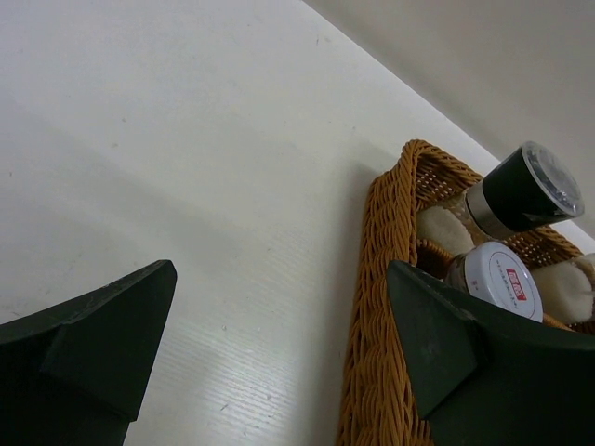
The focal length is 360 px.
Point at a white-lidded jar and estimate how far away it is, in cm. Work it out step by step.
Pixel: (490, 273)
Endpoints: (457, 256), (537, 292)
Apparent size = sqrt((537 - 457)^2 + (292 - 256)^2) = 88 px
Real size: about 5.8 cm
Depth = focal length * real size / apparent size = 360 * 5.8 / 88 = 23.7 cm
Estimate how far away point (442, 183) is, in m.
0.365
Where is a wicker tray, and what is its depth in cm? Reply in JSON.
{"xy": [378, 413], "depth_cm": 20.7}
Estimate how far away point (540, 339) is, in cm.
6.5
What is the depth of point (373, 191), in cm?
35.1
